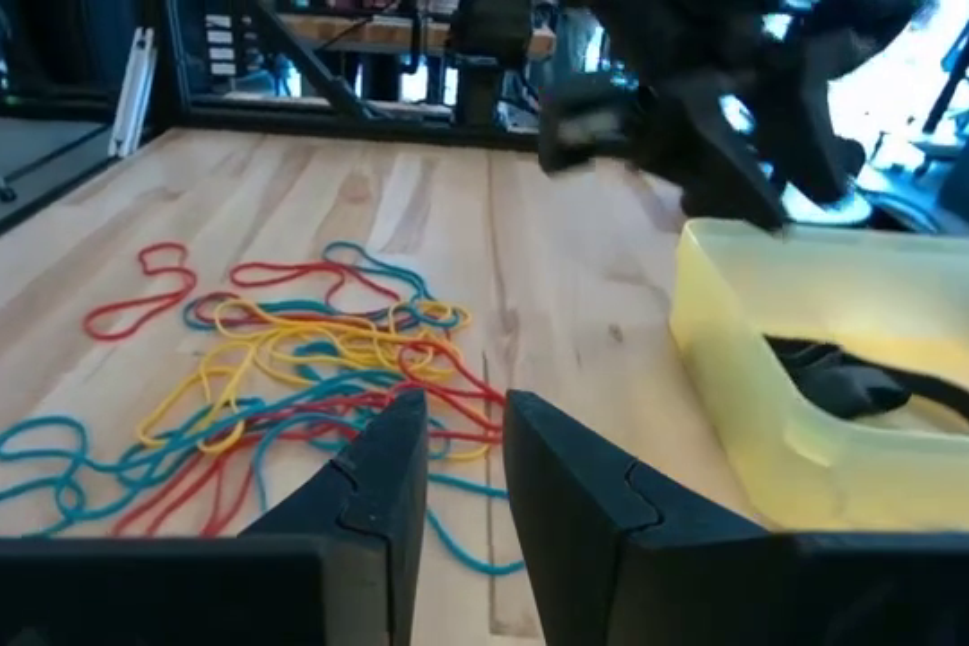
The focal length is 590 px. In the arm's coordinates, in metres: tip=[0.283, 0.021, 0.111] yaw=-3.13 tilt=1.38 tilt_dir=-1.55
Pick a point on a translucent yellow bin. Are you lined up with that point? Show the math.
Translucent yellow bin: pixel (887, 295)
Spot straight below the gripper: below the picture
Offset right in the picture ≈ 0.289 m
Offset up in the picture ≈ 0.246 m
Picture right, in the arm's axes = (cos(yaw), sin(yaw)) = (cos(-3.13), sin(-3.13)) = (-1.000, -0.012)
Picture up, in the arm's axes = (-sin(yaw), cos(yaw)) = (0.012, -1.000)
Move = offset right × picture right + offset up × picture up = 0.289 × (-1.000, -0.012) + 0.246 × (0.012, -1.000) = (-0.286, -0.249) m
Goal = tip + move = (0.283, 0.021) + (-0.286, -0.249) = (-0.003, -0.228) m
Length of the move = √((-0.286)² + (-0.249)²) = 0.379 m
Lined up (within 0.02 m)? 0.379 ≥ 0.02, so no
